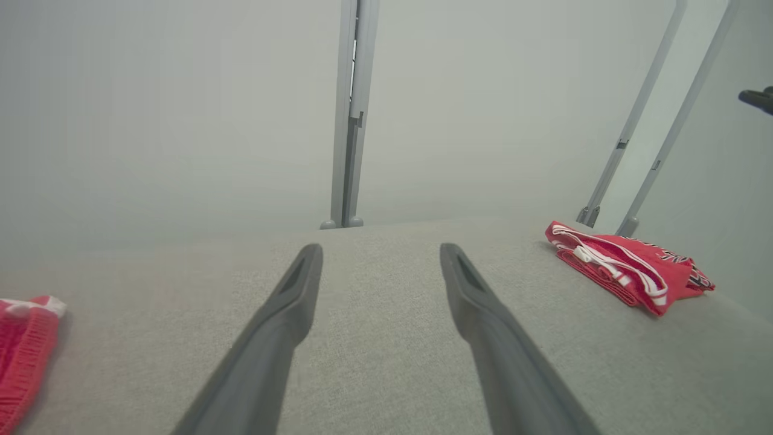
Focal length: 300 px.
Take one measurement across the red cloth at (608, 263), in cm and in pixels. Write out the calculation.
Physical size ≈ 20.2 cm
Endpoints: (553, 244), (698, 295)
Apparent size = √((698 - 553)² + (295 - 244)²) = 154 px
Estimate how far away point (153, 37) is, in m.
0.45
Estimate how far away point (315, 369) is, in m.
0.22
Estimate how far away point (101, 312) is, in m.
0.24
